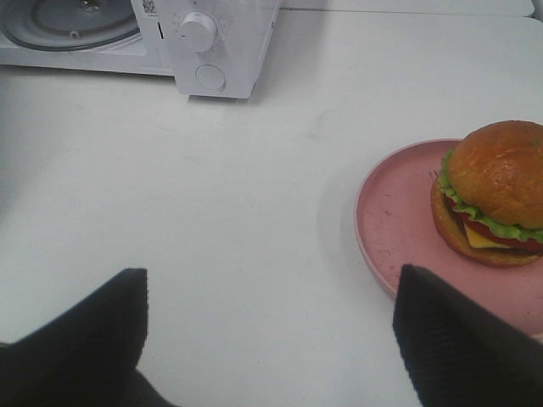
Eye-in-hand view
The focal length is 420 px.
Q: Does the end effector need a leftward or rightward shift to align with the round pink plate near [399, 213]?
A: right
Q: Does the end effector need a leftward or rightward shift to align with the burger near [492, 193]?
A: right
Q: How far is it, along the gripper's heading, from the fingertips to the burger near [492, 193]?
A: around 18.7 cm
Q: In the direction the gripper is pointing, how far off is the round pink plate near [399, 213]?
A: around 27.2 cm
